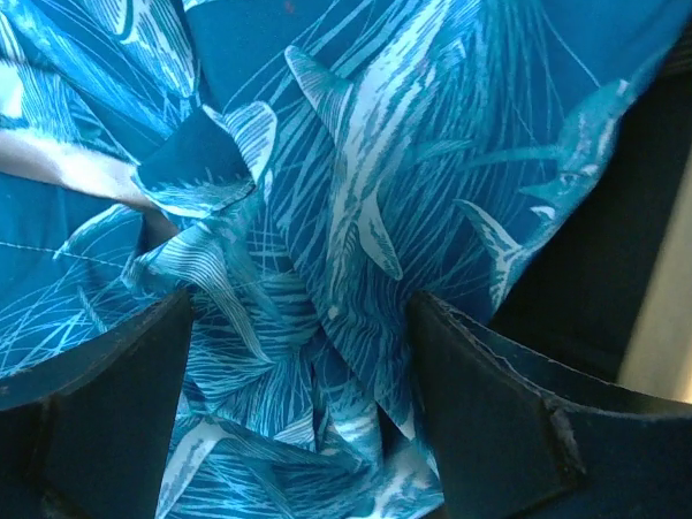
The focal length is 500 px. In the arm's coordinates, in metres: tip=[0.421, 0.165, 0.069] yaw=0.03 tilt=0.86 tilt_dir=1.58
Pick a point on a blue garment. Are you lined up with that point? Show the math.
Blue garment: at (358, 115)
Going straight down, the gripper lands at: (298, 300)
Gap right in the image ~ 0.014 m
Gap up in the image ~ 0.047 m
Image right, in the arm's axes = (cos(yaw), sin(yaw)) = (cos(0.03), sin(0.03)) = (1.000, 0.030)
Image up, in the arm's axes = (-sin(yaw), cos(yaw)) = (-0.030, 1.000)
Move = gap right * image right + gap up * image up = 0.014 * (1.000, 0.030) + 0.047 * (-0.030, 1.000) = (0.013, 0.047) m
New position = tip + move = (0.421, 0.165) + (0.013, 0.047) = (0.434, 0.212) m
Distance to move = sqrt(0.013**2 + 0.047**2) = 0.049 m
Lined up (within 0.02 m)? 0.049 >= 0.02, so no
